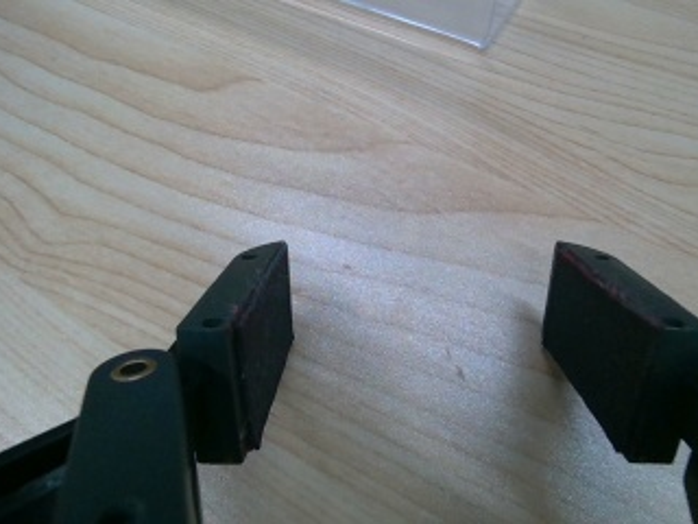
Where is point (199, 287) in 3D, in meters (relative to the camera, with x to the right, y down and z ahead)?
(-0.035, 0.006, 0.116)

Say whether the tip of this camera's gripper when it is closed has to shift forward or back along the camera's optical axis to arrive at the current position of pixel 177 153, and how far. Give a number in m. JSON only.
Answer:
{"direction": "forward", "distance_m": 0.025}

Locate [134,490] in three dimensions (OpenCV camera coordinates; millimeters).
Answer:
(-21, 22, 48)

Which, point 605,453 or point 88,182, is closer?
point 605,453

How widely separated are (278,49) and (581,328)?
5.06 inches

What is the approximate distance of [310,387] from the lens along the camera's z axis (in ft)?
0.338

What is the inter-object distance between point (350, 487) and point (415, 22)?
0.468 feet

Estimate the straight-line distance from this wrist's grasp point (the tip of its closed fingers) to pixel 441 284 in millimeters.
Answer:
6

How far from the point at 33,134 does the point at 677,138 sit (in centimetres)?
18.7

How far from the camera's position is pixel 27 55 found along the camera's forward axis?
161mm

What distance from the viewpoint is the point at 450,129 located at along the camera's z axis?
0.447ft

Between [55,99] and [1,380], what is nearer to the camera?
[1,380]

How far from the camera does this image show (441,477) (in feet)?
0.304

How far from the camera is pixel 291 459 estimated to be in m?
0.096

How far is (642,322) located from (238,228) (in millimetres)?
93

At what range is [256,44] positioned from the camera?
0.519 feet

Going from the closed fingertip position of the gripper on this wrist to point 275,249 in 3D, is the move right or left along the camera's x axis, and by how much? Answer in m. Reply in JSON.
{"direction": "left", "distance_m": 0.030}

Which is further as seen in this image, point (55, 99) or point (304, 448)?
point (55, 99)

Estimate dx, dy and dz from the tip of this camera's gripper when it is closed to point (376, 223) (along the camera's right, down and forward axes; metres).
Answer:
(-0.009, -0.016, 0.010)

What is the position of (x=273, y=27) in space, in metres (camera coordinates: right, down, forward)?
(-0.025, -0.079, 0.162)

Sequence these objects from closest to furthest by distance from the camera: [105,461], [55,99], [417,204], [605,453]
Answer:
[105,461] < [605,453] < [417,204] < [55,99]

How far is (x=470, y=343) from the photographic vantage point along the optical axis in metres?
0.105

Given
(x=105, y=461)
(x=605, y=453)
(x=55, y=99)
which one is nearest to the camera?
(x=105, y=461)

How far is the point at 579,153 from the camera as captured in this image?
13.0 centimetres

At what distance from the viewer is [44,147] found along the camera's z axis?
0.461ft

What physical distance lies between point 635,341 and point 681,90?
116 millimetres

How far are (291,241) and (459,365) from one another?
51mm
